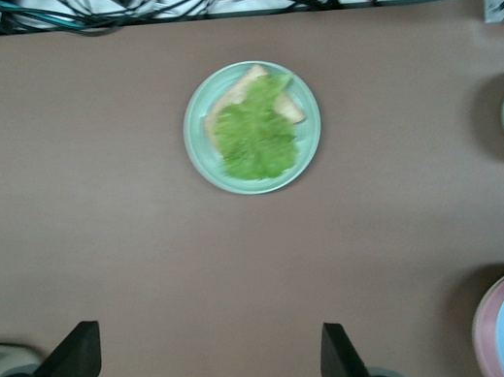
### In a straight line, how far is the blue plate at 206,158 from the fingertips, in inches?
approximately 17.2 inches

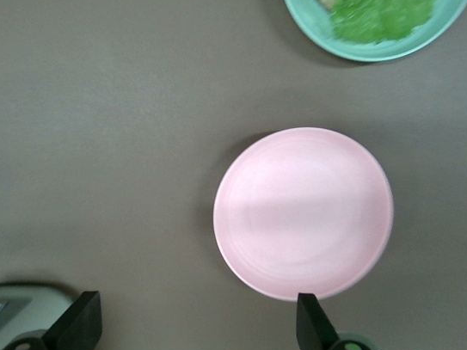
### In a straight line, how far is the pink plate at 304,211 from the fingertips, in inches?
approximately 10.0 inches

